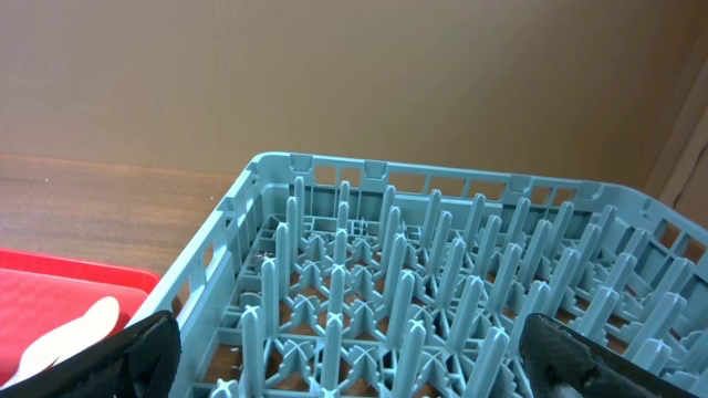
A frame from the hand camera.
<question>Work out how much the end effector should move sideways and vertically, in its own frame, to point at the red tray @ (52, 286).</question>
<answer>left by 289mm; down by 149mm</answer>
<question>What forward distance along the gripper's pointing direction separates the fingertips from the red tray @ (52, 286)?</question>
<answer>202mm</answer>
